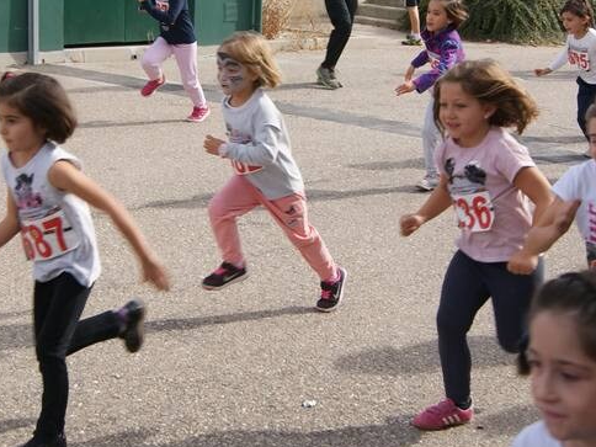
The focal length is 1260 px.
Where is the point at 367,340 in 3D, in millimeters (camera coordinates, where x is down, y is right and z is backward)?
(542, 323, -5955)

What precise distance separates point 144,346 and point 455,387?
5.11 ft

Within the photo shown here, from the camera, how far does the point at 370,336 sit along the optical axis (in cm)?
601

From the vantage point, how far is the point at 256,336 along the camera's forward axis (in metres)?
5.94

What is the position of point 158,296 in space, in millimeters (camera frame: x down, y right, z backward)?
(368, -715, -6476)

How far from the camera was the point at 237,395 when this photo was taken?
5205 mm

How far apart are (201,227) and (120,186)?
1.21 metres

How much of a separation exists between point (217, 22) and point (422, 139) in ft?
24.8

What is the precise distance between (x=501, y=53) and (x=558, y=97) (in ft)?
15.0

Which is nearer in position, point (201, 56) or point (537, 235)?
point (537, 235)

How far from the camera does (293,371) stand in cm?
551

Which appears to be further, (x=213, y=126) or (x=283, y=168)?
(x=213, y=126)

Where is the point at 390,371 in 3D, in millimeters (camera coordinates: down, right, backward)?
(639, 403, -5560)

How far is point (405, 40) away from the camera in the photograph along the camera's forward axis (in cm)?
1922

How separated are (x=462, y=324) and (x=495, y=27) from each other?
1623 centimetres

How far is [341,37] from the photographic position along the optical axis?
14.0 meters

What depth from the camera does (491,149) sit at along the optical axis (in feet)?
15.7

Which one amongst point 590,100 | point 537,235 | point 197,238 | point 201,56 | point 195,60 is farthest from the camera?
point 201,56

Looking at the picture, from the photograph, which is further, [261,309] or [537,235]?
[261,309]

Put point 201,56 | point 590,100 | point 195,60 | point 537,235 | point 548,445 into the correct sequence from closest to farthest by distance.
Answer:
point 548,445
point 537,235
point 590,100
point 195,60
point 201,56

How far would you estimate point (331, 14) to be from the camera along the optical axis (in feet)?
46.5

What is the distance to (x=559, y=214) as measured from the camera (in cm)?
440

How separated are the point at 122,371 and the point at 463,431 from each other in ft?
4.88
